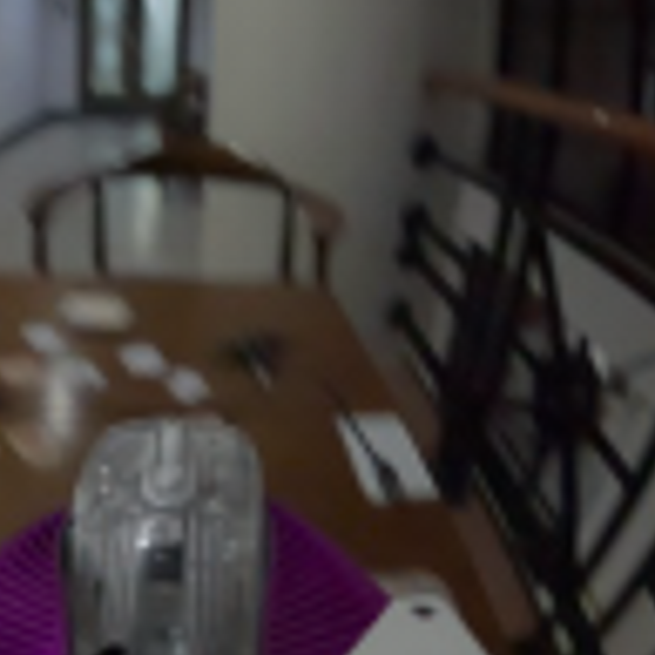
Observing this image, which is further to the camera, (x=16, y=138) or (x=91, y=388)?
(x=16, y=138)

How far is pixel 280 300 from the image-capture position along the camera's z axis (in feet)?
2.460

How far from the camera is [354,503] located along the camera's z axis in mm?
438

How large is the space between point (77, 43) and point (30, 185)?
325.0 centimetres

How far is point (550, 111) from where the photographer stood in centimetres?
90.1

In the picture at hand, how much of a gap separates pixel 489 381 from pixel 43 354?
97.7 centimetres

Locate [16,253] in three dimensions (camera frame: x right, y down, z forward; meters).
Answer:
(-1.589, -0.384, 2.741)

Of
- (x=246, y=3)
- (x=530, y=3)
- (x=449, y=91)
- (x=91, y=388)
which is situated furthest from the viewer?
(x=530, y=3)

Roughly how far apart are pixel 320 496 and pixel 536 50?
5.915 m

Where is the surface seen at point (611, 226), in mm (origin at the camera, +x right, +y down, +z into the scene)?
(2395, -759, 4392)

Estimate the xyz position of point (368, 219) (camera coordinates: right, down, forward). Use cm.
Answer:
(12.1, -29.6, 163.8)

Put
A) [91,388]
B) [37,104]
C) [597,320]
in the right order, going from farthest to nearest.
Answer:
[37,104] → [597,320] → [91,388]

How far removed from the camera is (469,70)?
1659 mm

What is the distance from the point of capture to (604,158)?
4.341m

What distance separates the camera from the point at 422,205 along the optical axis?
1.684m

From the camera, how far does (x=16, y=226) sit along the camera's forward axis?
10.170 feet

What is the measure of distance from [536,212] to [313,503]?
2.685 ft

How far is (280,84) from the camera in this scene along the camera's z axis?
1.569 meters

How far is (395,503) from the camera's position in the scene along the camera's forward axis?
1.455 ft

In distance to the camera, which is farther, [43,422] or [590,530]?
[590,530]

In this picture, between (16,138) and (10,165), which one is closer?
(10,165)

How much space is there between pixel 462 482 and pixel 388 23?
115.9cm

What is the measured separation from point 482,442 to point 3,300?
1058 mm
